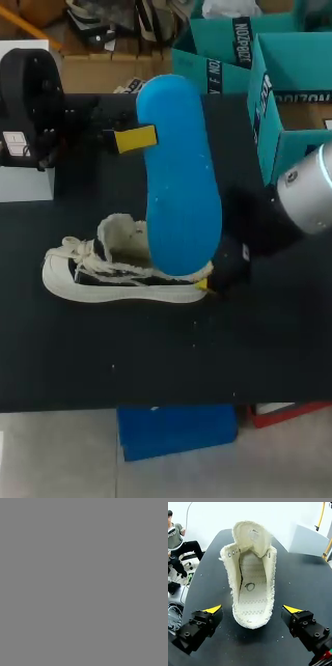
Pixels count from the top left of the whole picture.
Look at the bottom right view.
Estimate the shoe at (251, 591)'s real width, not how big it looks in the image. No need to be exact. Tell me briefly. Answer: About 8 cm across.
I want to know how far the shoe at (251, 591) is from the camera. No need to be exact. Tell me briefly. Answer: Close to 18 cm.
